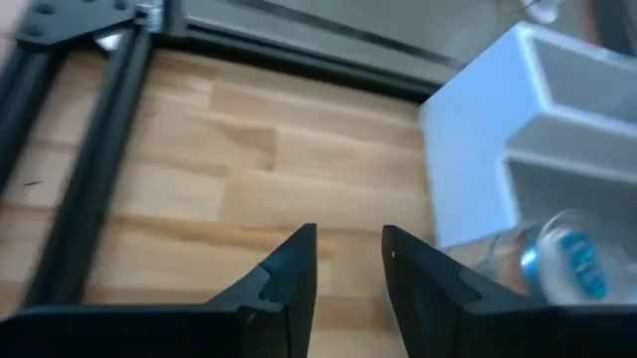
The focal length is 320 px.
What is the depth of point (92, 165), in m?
0.20
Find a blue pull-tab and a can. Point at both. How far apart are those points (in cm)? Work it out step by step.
Blue pull-tab: at (582, 264), depth ≈ 12.5 cm
Can: at (551, 259), depth ≈ 12.2 cm
Difference across the image ≈ 1.4 cm
Depth difference = 12.5 - 12.2 = 0.3 cm
Straight-line distance = √(difference across the image² + depth difference²) = √(1.4² + 0.3²) = 1.4 cm
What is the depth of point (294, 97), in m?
0.28
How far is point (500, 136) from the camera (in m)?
0.22
